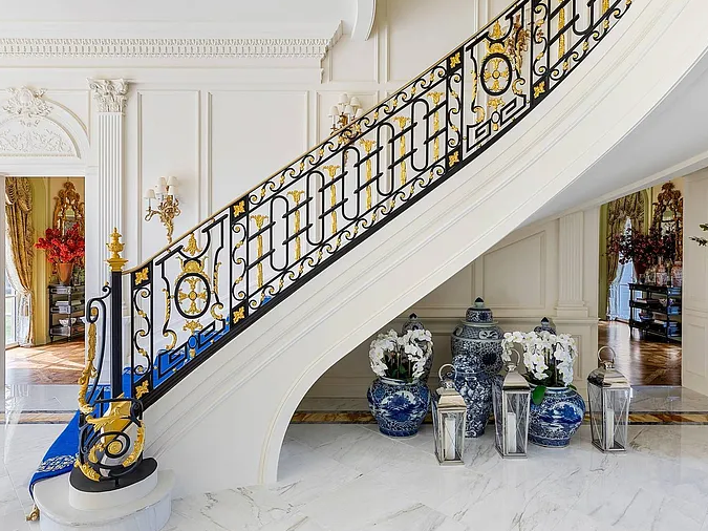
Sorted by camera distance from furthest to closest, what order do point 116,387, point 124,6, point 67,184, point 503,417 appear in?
point 67,184
point 124,6
point 503,417
point 116,387

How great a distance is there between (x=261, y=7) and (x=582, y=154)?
3.33m

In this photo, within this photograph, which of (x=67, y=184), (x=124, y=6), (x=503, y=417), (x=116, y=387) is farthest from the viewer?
(x=67, y=184)

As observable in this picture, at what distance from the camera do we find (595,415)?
3624 millimetres

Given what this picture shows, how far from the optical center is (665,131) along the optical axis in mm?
2652

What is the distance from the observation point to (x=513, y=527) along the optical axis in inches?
101

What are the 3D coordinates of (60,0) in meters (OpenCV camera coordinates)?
(-2.62, -2.37, 4.55)

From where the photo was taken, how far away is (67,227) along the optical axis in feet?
28.9

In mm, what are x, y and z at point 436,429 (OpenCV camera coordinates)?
(561, 1108, 3383)

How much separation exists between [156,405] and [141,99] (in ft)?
10.6

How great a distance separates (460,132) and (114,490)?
8.95 ft

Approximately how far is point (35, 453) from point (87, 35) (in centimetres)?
372

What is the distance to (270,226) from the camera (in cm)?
299

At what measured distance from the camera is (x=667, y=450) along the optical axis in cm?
350

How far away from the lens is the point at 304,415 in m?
4.43

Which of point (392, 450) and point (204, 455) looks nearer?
point (204, 455)

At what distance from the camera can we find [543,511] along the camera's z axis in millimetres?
2722

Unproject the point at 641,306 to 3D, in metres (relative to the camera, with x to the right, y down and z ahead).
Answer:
(5.23, 0.75, 8.97)

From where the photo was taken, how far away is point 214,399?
10.0 feet

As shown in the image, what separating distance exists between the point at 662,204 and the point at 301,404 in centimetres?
776

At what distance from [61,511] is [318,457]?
1579 millimetres

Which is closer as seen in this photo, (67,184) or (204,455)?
(204,455)

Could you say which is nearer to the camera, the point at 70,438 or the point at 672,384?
the point at 70,438
